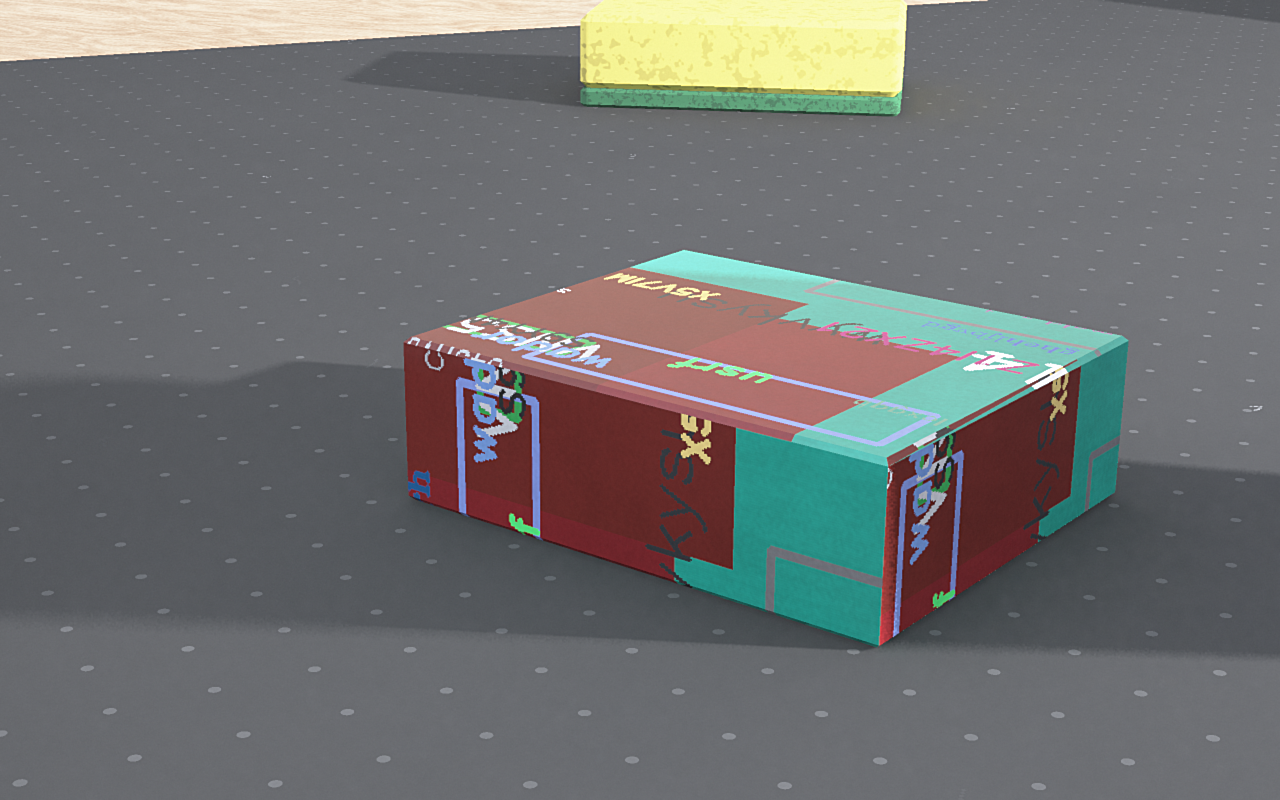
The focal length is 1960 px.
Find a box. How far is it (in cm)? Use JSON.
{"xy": [769, 434], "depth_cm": 25.4}
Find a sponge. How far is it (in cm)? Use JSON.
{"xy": [745, 55], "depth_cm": 61.2}
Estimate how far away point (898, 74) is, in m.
0.608
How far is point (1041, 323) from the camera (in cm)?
30.1
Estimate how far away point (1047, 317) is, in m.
0.399
